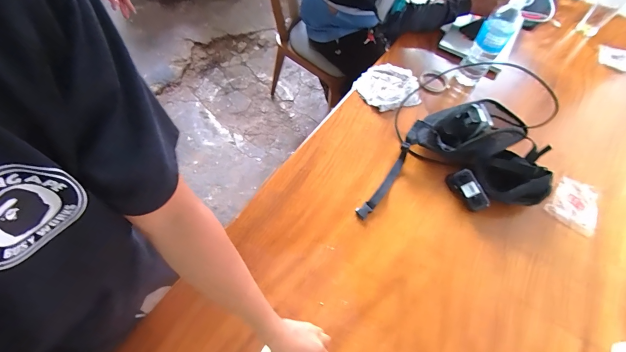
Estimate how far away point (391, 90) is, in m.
0.88
